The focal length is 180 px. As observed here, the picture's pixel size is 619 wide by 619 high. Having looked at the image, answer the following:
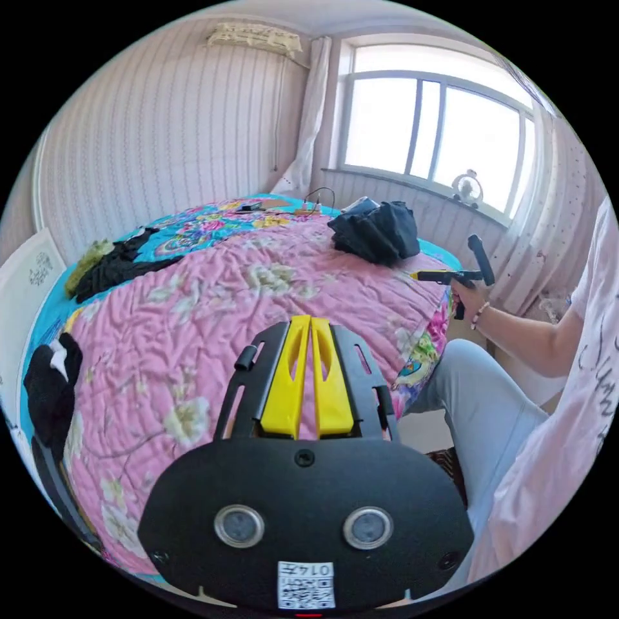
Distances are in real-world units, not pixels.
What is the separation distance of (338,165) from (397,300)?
2.734 m

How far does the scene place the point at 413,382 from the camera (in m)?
0.449

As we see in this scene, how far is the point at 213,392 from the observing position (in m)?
0.349

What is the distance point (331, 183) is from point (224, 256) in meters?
2.338

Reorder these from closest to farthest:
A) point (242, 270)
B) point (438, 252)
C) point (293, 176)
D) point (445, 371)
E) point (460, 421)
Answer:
point (460, 421) → point (445, 371) → point (242, 270) → point (438, 252) → point (293, 176)

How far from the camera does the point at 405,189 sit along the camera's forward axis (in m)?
1.669

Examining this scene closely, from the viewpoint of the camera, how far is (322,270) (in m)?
0.757

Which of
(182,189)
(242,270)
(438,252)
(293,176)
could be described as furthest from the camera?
(293,176)

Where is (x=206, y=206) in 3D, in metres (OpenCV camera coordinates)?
(-1.253, -1.294, 1.706)

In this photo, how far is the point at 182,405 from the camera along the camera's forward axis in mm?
314

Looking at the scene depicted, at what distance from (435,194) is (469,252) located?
2.457ft

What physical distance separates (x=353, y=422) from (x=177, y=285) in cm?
80.2

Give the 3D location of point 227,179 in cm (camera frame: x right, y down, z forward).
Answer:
(-110.5, -178.4, 182.6)

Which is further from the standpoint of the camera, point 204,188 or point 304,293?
point 204,188

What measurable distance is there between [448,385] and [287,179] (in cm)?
288.5

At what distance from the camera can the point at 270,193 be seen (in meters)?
2.156

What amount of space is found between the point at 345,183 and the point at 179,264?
7.939ft

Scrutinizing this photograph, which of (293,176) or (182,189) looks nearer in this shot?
(182,189)

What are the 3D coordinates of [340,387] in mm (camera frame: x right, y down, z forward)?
(12, 31, 75)

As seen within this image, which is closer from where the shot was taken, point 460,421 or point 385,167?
point 460,421

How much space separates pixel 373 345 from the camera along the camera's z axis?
485 millimetres

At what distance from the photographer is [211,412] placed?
1.037ft

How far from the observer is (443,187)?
1.469m
